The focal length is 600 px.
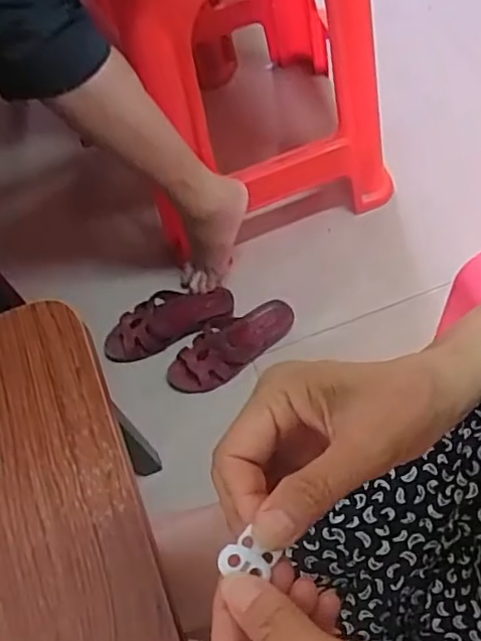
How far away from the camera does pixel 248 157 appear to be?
1372 mm

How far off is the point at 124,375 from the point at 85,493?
64.1 centimetres

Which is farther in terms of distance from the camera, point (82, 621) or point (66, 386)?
point (66, 386)

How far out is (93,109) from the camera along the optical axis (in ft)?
2.61

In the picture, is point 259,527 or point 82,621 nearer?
point 259,527

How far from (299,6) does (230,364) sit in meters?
0.69

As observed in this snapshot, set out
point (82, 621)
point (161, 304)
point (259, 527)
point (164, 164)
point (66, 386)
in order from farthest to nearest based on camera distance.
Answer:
1. point (161, 304)
2. point (164, 164)
3. point (66, 386)
4. point (82, 621)
5. point (259, 527)

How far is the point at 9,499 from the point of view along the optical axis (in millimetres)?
356

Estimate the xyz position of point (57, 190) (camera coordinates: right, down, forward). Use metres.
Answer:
(-0.335, -0.220, 1.258)

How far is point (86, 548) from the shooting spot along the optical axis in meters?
0.33

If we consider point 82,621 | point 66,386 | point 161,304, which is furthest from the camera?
point 161,304

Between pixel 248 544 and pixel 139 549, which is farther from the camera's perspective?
pixel 139 549

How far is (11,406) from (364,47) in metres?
0.85

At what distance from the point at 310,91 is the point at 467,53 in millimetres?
497

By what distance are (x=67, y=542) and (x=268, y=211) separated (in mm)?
849

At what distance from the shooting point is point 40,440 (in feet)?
1.23

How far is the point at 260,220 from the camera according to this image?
111.6 centimetres

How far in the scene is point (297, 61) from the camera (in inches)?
53.47

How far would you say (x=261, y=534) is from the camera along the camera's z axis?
0.758 ft

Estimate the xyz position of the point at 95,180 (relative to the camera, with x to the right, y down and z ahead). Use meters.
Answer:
(-0.261, -0.235, 1.236)

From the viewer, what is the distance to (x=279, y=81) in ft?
4.44

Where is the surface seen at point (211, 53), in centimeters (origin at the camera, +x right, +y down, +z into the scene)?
(-4.3, -46.8, 127.7)

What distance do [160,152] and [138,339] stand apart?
11.20 inches
